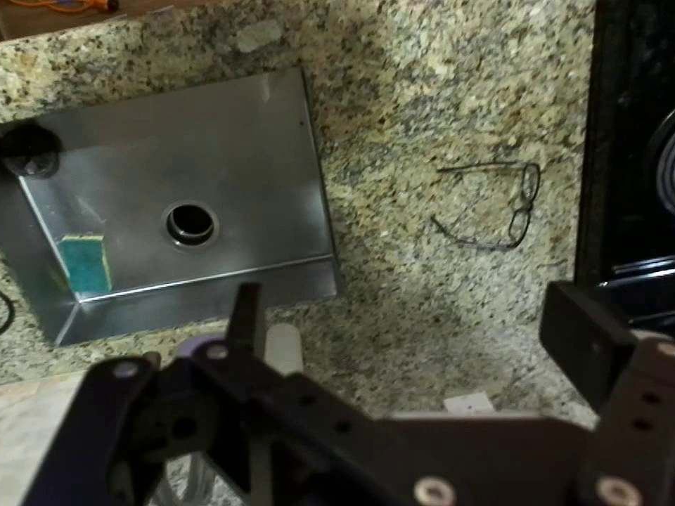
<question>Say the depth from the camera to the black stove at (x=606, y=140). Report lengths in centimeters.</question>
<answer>74.2 centimeters</answer>
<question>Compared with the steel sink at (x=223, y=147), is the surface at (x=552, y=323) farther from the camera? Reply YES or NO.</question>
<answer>NO</answer>
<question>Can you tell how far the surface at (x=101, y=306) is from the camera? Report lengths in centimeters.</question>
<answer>98.2 centimeters</answer>
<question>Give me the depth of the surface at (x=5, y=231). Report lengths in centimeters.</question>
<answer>81.1 centimeters</answer>
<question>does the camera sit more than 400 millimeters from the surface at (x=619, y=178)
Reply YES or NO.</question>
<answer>YES</answer>
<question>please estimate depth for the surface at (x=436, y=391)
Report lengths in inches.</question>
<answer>33.9 inches</answer>
